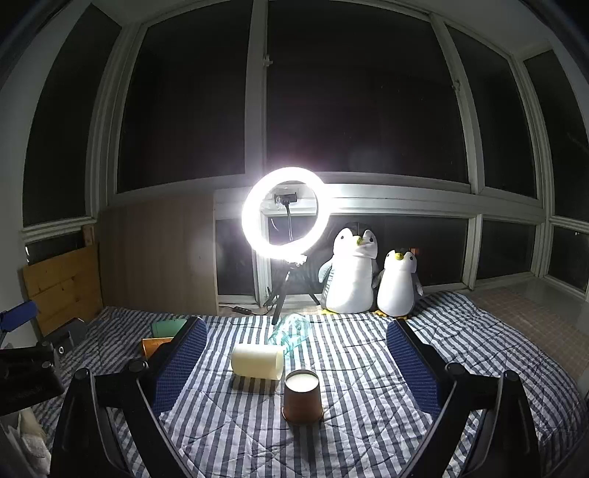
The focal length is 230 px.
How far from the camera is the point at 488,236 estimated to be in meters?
0.80

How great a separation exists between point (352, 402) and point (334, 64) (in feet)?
3.55

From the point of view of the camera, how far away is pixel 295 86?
68.3 cm

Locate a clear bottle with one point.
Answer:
(291, 330)

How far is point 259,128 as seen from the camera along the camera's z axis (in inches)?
26.66

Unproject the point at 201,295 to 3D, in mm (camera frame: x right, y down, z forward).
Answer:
(-311, 134, 696)

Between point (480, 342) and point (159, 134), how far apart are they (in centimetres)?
125.7

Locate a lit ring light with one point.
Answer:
[283,213]

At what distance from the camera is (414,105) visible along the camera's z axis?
694 mm

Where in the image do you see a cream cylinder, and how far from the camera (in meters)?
(257, 362), 0.408 meters

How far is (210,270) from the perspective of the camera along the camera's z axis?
2.284ft

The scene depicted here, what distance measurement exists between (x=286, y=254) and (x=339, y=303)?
23.3 cm

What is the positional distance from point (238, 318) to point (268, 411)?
368mm

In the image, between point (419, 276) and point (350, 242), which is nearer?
point (350, 242)

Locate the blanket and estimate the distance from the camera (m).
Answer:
(460, 353), 0.399 m

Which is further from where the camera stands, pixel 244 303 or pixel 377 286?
pixel 244 303

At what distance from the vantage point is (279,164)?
74.7 centimetres

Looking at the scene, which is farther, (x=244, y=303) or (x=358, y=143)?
(x=244, y=303)

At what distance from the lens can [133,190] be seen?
0.71 metres

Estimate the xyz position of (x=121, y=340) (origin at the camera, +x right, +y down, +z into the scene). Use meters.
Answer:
(-0.521, 0.258, 0.496)

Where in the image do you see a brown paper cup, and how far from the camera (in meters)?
(302, 398), 0.297 meters

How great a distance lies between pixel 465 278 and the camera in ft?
2.74
